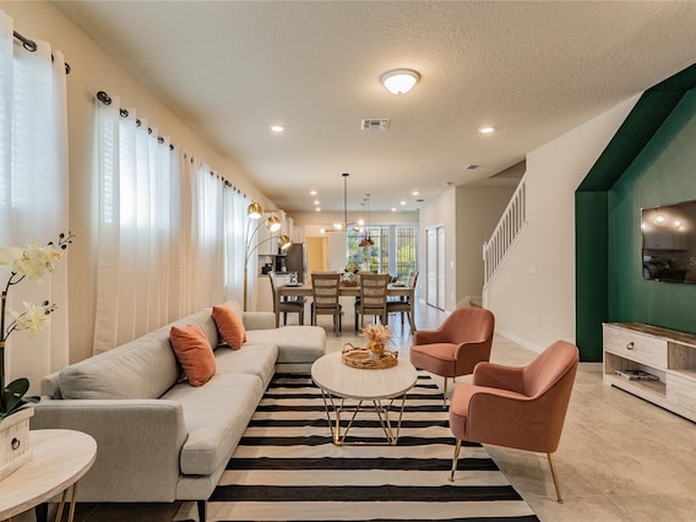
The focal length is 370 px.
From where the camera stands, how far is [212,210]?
465 cm

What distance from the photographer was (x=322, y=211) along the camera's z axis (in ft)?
38.0

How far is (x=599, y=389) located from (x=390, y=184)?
4.94 meters

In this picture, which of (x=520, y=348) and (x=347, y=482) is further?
(x=520, y=348)

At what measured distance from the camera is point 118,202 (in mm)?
2521

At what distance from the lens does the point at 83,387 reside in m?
1.83

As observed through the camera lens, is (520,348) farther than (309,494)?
Yes

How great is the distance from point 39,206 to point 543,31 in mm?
3146

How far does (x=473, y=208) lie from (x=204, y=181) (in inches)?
222

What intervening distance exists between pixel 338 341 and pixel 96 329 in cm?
362

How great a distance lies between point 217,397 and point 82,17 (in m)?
2.49

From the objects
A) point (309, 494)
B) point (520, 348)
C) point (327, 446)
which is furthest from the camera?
point (520, 348)

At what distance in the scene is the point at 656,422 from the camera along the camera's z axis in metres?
2.98

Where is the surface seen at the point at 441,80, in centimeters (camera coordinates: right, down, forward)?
(77, -148, 304)

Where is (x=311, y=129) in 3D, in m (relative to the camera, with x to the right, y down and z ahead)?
(-0.41, -1.49, 4.17)

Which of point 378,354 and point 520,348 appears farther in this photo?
point 520,348

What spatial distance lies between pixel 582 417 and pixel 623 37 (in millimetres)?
2841

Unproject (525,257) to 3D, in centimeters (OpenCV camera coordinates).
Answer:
(257, -4, 542)

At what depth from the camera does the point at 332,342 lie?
5.51 metres

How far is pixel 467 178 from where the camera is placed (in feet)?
23.0

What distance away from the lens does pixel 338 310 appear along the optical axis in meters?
5.98

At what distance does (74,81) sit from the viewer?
2.28 meters

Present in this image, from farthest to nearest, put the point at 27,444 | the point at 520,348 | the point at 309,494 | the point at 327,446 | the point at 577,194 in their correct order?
1. the point at 520,348
2. the point at 577,194
3. the point at 327,446
4. the point at 309,494
5. the point at 27,444
